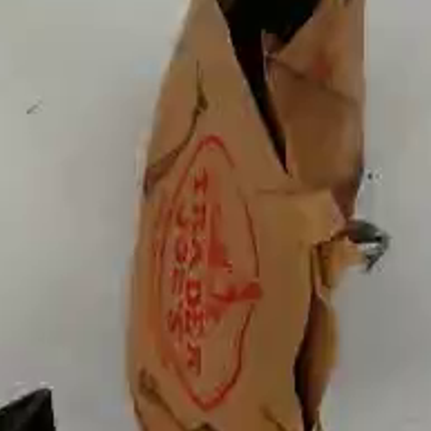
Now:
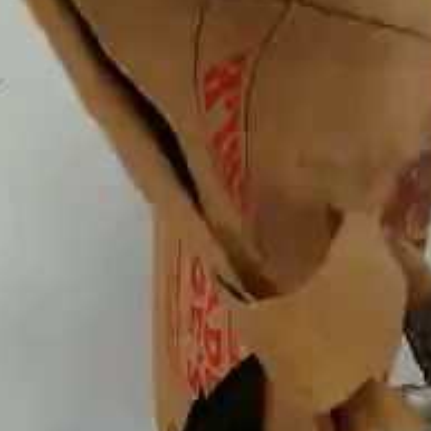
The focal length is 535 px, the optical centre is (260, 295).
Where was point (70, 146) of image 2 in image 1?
[93, 159]
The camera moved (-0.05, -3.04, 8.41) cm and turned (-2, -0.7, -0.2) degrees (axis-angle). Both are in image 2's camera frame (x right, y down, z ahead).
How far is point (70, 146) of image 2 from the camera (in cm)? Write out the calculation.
In image 1: (93, 159)
Lens distortion: small
Without the rotation = (93, 159) rotated by (2, 0.7, 0.2) degrees = (99, 139)
Disparity in x = 99 − 70 = 29 px
Pixels from centre = 99 − 260 = -161 px
Depth = (focal length × move right − pixels from centre × move ahead) ÷ disparity = (535 × (-0.05) − (-161) × 8.41) ÷ 29 = (-26.75 − (-1354.01)) ÷ 29 = 1327.26 ÷ 29 = 45.8 cm
